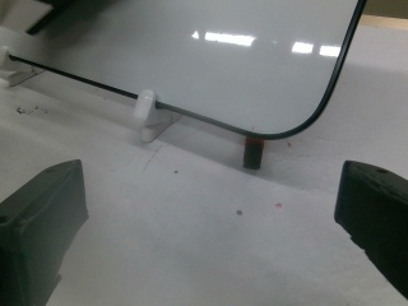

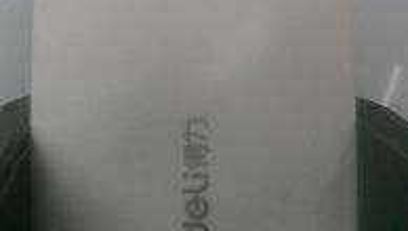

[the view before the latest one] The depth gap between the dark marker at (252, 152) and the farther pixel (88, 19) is 3.3 cm.
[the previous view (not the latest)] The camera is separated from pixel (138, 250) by 13.7 cm.
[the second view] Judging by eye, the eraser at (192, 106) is 8.7 cm from the camera.
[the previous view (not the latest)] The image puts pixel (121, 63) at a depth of 18.8 cm.
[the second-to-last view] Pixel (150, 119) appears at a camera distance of 17.9 cm.
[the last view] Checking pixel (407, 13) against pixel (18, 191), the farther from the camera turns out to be pixel (407, 13).
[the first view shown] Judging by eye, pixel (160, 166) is 17.6 cm from the camera.
